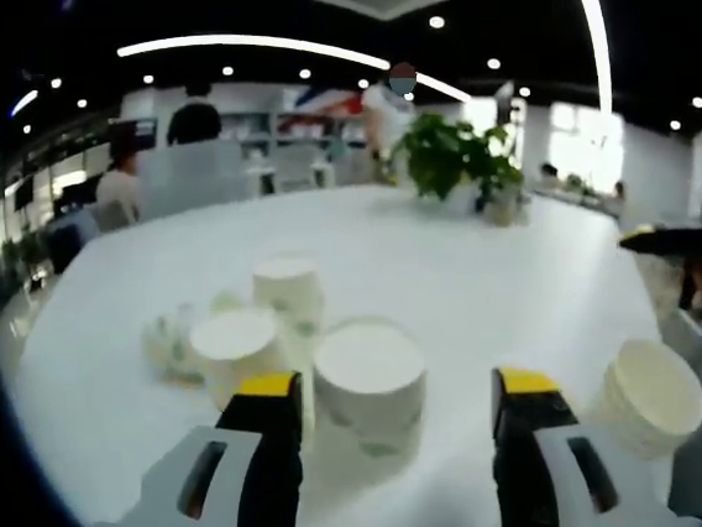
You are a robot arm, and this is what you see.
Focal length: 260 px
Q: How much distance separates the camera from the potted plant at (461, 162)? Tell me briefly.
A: About 24.1 inches from the camera.
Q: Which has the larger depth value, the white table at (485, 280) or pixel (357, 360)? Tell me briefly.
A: The white table at (485, 280) is further away.
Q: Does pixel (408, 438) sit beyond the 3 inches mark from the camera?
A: Yep.
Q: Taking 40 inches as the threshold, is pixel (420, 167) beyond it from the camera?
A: Nope.
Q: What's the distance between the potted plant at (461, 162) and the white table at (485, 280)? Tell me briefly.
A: ~15.7 inches
